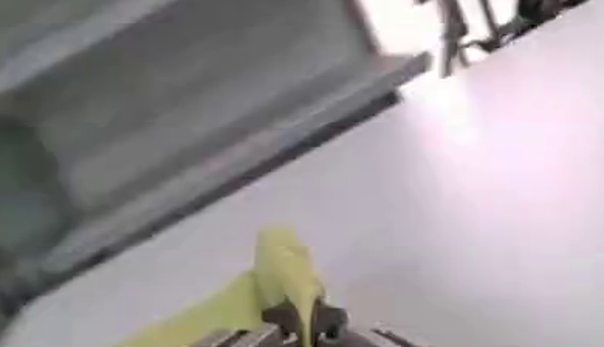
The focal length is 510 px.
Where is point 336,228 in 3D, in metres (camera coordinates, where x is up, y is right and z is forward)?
(-0.042, 0.026, 0.389)

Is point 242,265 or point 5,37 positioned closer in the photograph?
point 242,265

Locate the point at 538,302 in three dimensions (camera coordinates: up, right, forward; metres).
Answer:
(-0.056, 0.102, 0.226)

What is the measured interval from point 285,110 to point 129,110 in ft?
1.390

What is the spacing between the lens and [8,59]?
4.150 feet

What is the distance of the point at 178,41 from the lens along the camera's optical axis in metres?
1.317

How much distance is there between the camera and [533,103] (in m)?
0.431

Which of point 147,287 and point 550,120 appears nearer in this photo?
point 550,120

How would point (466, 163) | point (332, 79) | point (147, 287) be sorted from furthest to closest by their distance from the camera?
point (332, 79) → point (147, 287) → point (466, 163)

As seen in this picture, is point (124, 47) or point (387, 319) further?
point (124, 47)

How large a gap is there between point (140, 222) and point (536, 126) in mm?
833

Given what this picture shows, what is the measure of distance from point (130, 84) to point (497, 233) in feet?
3.924

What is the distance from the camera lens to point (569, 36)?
21.58 inches

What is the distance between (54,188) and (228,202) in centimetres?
75.3

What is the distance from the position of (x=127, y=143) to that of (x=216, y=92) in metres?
0.271

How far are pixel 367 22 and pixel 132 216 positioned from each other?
0.811 m

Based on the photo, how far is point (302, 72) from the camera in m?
1.397

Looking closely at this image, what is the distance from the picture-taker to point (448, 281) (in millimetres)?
269

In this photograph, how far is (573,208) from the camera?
0.277 m

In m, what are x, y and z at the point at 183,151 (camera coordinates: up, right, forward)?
(0.060, -0.322, 1.369)

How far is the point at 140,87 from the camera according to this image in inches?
51.98

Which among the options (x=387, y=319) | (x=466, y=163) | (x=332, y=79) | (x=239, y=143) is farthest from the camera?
(x=332, y=79)

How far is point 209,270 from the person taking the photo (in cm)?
43.2
